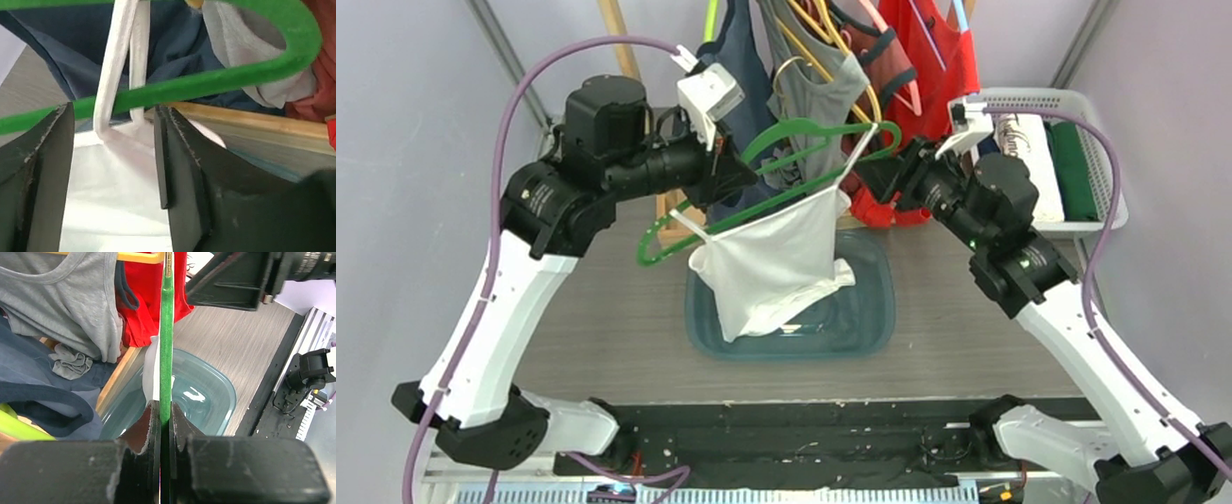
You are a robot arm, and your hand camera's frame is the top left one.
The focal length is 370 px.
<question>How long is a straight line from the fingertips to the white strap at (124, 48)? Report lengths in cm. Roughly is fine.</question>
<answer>3 centimeters.</answer>
